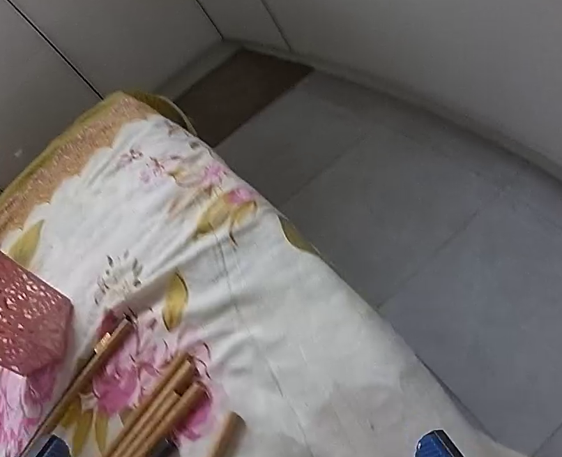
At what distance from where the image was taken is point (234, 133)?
104.6cm

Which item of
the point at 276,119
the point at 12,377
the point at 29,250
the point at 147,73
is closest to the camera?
the point at 12,377

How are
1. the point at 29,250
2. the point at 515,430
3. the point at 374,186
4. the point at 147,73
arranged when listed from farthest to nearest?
the point at 147,73 → the point at 374,186 → the point at 29,250 → the point at 515,430

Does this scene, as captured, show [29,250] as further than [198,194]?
Yes

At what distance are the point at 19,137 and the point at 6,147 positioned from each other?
48mm

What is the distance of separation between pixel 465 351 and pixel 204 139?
2.706ft

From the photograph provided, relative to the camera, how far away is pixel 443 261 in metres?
0.602

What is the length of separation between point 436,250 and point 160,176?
1.330 ft

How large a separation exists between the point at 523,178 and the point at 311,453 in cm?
60.5

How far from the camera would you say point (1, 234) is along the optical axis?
1.897 feet

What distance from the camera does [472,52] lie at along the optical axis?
0.522 metres

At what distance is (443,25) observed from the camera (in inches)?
20.88

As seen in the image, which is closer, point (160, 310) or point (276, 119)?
point (160, 310)

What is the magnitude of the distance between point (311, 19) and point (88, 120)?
47.4 cm

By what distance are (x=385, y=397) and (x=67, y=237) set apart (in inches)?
16.28

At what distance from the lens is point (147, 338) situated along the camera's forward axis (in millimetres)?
312

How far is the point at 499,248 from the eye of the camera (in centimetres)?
57.3

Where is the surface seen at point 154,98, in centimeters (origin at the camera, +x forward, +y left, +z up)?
(73.4, 22.0, 24.3)

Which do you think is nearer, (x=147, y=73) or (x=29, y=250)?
(x=29, y=250)

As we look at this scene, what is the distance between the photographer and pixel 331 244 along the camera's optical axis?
0.709 metres

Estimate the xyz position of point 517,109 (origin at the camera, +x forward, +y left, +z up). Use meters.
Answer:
(0.526, -0.329, 0.183)

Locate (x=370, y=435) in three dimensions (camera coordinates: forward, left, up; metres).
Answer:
(0.198, -0.048, -0.103)

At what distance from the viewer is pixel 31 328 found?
324 millimetres
